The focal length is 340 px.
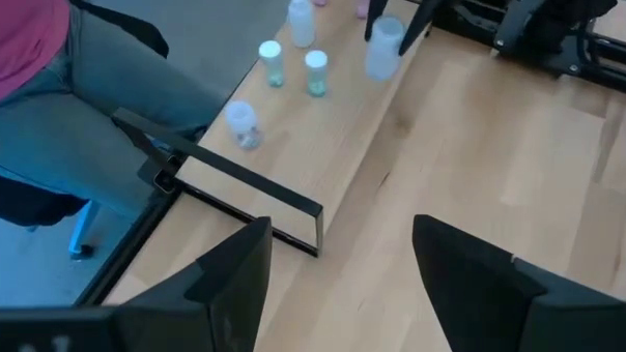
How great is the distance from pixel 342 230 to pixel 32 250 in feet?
4.524

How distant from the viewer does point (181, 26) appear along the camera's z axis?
171.1 cm

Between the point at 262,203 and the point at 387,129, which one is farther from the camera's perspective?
the point at 387,129

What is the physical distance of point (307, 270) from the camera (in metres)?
0.403

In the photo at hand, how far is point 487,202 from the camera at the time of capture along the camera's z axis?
1.399 feet

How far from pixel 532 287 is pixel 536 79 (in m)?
0.557

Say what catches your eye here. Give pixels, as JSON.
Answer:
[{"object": "seated person", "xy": [47, 104]}]

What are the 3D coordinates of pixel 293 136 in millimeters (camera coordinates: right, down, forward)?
(-24, -51, 427)

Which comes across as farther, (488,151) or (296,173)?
(488,151)

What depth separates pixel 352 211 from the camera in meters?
0.430

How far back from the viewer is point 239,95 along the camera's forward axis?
0.453 meters

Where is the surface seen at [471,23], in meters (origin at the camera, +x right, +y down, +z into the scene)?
(0.248, -0.239, 0.511)

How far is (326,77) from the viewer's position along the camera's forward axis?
1.512 ft

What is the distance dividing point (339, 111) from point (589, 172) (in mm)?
346

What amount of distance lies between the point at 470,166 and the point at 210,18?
1683 millimetres

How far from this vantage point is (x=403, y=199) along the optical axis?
1.423 ft

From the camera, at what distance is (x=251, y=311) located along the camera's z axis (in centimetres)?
8.1

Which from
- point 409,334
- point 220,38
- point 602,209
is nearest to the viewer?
point 409,334
